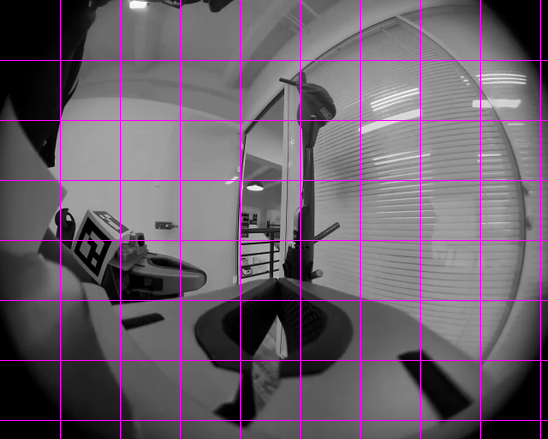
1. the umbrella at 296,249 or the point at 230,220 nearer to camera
The umbrella at 296,249.
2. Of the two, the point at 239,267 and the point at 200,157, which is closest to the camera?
The point at 200,157.
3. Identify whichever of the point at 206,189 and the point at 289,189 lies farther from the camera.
The point at 206,189.
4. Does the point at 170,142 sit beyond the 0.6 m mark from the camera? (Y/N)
Y.
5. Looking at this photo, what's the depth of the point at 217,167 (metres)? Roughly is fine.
~1.4 m.
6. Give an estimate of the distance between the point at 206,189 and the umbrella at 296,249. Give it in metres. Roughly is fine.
~1.3 m.
